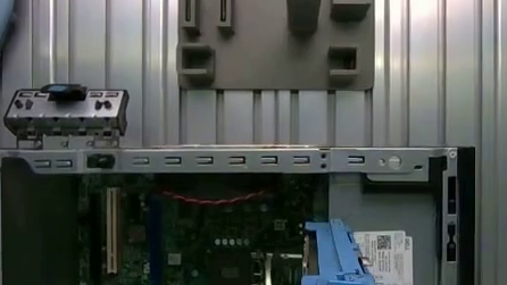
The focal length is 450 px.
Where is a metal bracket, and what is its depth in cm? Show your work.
Position in the image: (55, 115)
Opposite edges: (5, 116), (125, 116)
Apparent size = 125 − 5 = 120 px
True size ≈ 9.2 cm
Depth = focal length × true size / apparent size = 450 × 9.2 / 120 = 34.5 cm
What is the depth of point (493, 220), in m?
0.49
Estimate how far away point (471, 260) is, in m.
0.31
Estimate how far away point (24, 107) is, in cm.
34.8
